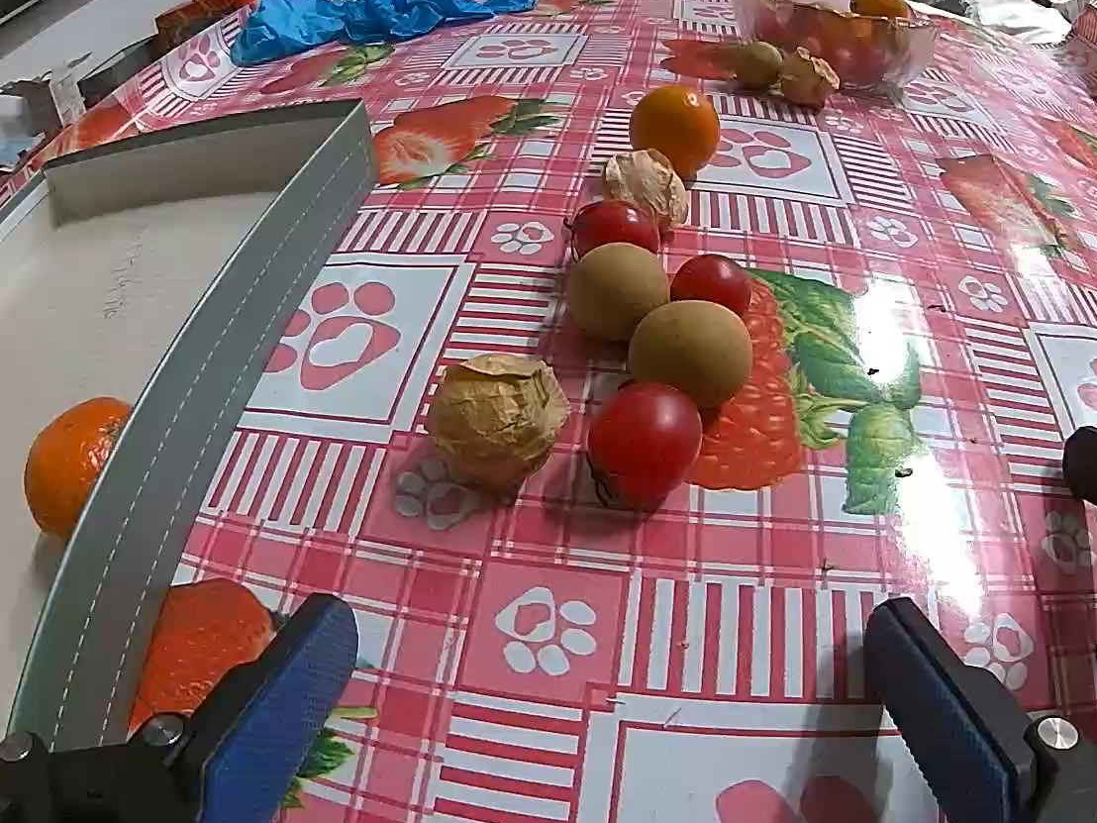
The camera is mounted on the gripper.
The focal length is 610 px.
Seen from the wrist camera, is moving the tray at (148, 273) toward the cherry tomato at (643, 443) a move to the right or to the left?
Right.
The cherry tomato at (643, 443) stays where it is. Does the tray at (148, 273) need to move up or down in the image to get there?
Down.
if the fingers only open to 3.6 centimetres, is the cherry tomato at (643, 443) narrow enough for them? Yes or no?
Yes.
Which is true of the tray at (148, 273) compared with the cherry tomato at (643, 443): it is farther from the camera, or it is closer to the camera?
Farther.
